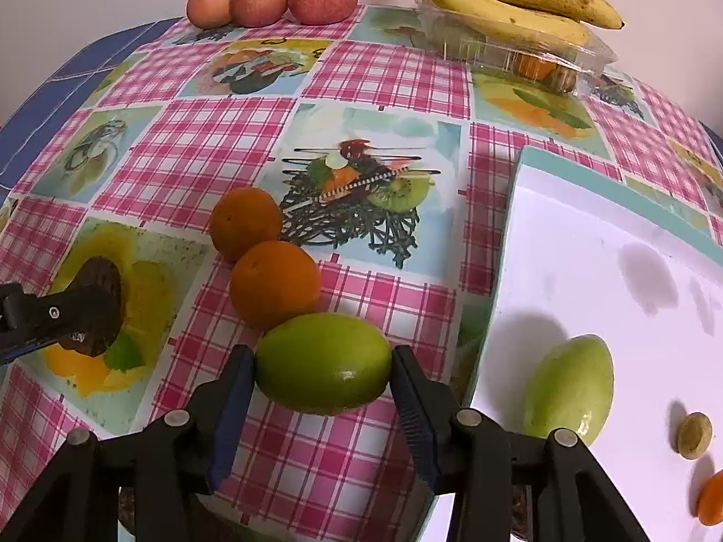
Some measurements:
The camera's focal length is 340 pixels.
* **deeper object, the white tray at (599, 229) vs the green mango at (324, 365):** The white tray.
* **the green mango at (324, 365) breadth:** 5 cm.
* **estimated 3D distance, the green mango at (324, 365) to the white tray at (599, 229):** 18 cm.
